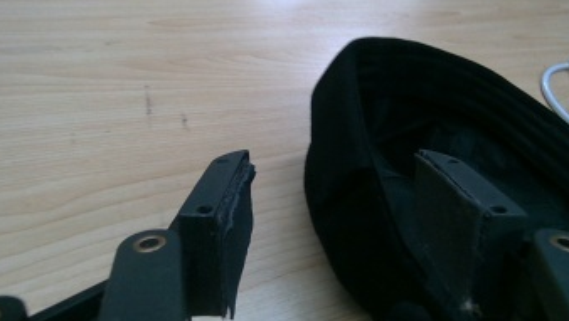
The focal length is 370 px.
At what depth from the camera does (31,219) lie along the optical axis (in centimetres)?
17.8

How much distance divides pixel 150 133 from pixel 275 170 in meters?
0.08

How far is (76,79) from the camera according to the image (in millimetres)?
244

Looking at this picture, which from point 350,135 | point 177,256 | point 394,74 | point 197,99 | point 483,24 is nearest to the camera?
point 177,256

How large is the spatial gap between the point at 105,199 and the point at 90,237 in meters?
0.02

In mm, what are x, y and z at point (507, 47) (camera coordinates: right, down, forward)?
(228, -115, 363)

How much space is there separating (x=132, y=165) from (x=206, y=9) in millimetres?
183

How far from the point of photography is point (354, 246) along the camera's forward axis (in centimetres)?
13.4

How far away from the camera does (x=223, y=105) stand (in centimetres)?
24.8

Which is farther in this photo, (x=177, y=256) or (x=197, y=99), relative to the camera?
(x=197, y=99)

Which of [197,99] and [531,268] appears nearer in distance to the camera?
[531,268]

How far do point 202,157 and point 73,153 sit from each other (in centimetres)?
7.0

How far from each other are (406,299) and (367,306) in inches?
1.39

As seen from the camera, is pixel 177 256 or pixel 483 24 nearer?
pixel 177 256

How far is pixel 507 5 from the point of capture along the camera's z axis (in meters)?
0.43

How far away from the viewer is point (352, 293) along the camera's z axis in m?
0.16

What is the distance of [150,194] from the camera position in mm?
196

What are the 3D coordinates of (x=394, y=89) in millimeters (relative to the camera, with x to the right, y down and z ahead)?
(63, -41, 208)

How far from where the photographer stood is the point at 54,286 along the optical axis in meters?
0.16

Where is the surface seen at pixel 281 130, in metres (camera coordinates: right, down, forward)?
(-0.001, -0.020, 0.240)

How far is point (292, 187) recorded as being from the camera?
0.21 m

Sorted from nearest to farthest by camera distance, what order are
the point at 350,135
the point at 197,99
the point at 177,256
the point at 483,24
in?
the point at 177,256, the point at 350,135, the point at 197,99, the point at 483,24

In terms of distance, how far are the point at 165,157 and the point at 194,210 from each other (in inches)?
5.94
